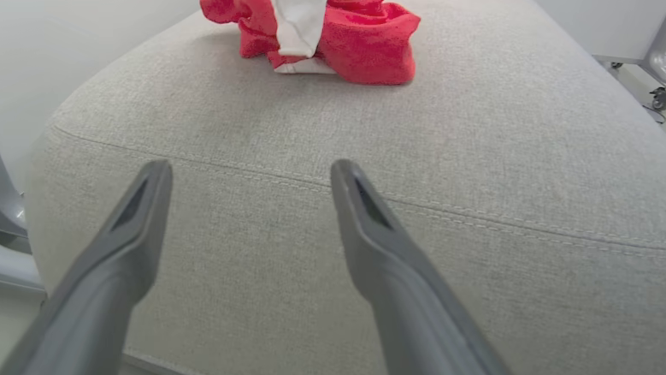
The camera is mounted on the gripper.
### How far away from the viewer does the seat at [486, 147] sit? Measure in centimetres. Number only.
29.9

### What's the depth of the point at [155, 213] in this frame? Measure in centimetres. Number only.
8.7

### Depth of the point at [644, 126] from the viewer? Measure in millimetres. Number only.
349

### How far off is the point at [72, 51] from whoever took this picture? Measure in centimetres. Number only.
63.5

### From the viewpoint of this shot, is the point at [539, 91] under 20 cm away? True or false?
false

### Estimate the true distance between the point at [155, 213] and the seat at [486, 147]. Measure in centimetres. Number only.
25.5

